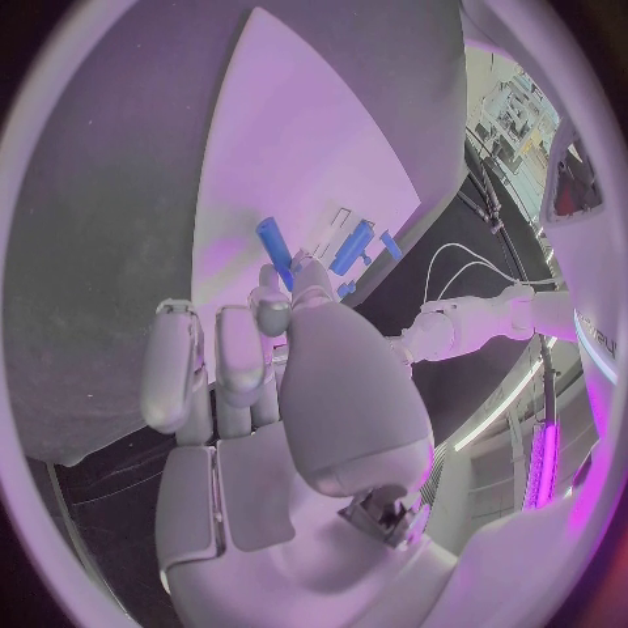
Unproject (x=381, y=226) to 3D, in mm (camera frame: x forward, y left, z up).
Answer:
(267, -122, 115)

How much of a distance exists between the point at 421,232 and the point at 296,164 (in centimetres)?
66.0

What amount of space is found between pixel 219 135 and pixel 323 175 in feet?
0.276

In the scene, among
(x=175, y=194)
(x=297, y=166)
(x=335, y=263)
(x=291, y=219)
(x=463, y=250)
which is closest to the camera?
(x=175, y=194)

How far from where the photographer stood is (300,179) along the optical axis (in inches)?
4.45

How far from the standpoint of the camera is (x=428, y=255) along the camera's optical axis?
0.647 meters

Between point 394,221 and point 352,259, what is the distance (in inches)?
6.31

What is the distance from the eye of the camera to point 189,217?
86 millimetres

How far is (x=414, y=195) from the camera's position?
25.7 cm

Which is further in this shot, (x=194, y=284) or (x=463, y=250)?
(x=463, y=250)

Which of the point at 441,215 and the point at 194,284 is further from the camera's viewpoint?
the point at 441,215

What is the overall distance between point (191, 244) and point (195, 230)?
0.046 ft

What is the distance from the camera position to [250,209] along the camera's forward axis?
0.107 metres

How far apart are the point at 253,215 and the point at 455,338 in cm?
42.8

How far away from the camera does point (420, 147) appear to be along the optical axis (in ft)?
0.525

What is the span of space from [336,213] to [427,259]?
27.86 inches

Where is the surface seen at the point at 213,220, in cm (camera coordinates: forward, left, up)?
(9.4, 5.8, 4.6)

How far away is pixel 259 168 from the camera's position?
3.49 inches

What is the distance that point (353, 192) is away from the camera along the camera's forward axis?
6.34 inches

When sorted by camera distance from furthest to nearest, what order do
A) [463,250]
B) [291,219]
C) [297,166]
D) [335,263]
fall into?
[463,250] → [335,263] → [291,219] → [297,166]

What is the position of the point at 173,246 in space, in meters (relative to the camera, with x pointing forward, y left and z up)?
(0.091, 0.086, 0.034)

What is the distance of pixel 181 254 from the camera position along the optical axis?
0.099m

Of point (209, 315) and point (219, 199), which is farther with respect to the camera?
point (209, 315)
